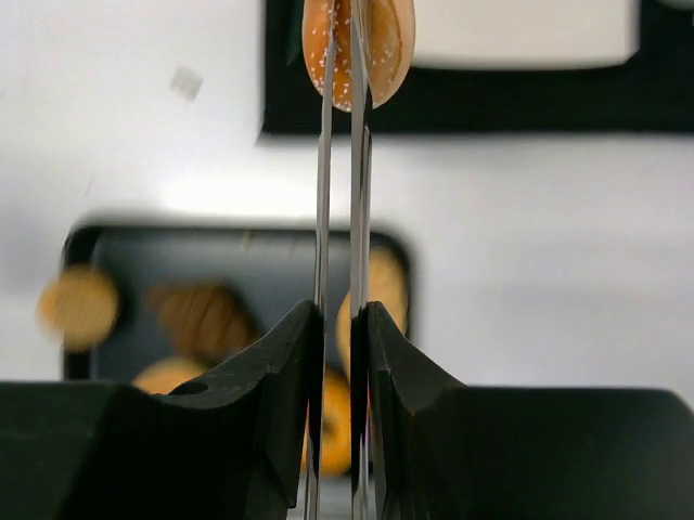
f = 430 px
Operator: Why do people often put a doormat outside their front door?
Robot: They put it there so people can wipe dirt off their shoes before coming inside.
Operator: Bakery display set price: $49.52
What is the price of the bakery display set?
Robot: It is $49.52.
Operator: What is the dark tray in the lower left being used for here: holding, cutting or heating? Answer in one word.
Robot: Holding
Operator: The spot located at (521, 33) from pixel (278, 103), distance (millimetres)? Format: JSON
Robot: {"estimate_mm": 226}
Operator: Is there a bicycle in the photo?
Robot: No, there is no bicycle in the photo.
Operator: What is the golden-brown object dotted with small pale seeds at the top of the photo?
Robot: It looks like a sesame-seeded bun or bread roll.
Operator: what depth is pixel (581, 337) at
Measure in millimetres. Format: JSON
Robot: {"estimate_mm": 390}
